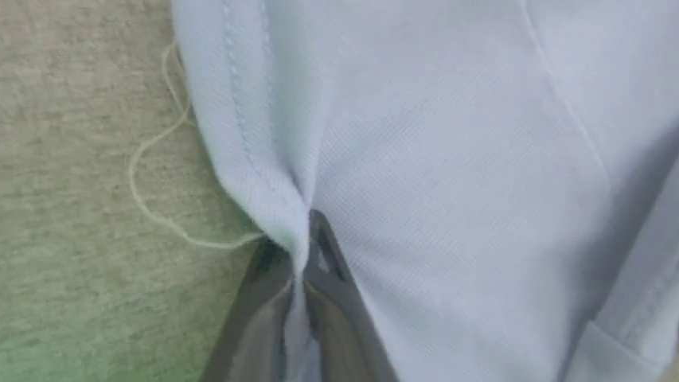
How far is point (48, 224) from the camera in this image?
62 mm

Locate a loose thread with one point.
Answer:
[132,172]

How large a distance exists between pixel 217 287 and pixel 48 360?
0.03 m

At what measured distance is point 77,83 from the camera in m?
0.06

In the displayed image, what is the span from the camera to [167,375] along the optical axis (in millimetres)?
69

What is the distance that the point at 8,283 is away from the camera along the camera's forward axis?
5.9cm

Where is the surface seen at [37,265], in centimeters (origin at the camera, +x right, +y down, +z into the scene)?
(-5.3, 1.3, 6.1)

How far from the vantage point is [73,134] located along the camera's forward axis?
63mm

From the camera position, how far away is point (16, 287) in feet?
0.20

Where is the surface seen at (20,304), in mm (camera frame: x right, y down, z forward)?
(-56, 20, 60)

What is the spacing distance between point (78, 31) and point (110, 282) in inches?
1.81

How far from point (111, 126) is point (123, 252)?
0.02m

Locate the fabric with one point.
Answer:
(429,161)

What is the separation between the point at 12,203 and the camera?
0.06 m

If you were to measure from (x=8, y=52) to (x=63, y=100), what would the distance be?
1.2cm

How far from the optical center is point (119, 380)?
6.6cm
